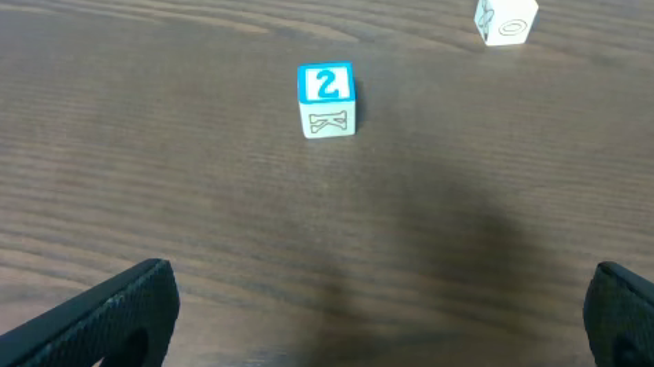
<question>Which way is the block at <327, 90> from the gripper, left or right?</question>
<answer>left</answer>
<question>How far ahead along the tool axis is the block at <327, 90> from the TCP? Roughly is fine. Don't use digits.</question>
<answer>one hundred fifty-one millimetres</answer>
